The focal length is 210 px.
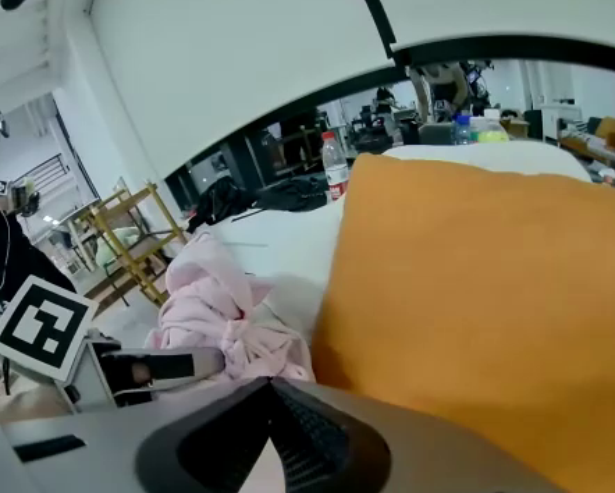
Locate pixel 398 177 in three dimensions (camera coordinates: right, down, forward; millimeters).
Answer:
(105, -80, 236)

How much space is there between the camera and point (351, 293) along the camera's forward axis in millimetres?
268

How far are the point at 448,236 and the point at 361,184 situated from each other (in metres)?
0.141

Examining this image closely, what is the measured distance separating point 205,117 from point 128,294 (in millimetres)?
1753

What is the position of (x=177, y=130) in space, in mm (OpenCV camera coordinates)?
(-700, -677, 985)

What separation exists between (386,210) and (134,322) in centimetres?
165.0

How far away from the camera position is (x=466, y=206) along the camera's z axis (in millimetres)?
165

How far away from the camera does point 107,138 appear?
1.109m

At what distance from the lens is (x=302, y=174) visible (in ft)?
3.492

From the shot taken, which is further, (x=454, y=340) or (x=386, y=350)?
(x=386, y=350)

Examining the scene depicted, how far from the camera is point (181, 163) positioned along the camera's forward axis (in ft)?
3.787

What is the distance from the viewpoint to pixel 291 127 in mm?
1441

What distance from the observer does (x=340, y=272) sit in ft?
0.977

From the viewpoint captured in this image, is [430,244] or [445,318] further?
[430,244]

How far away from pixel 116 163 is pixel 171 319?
6.267 ft

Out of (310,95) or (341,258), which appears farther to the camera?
(310,95)

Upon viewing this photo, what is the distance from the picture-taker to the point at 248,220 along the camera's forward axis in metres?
0.887
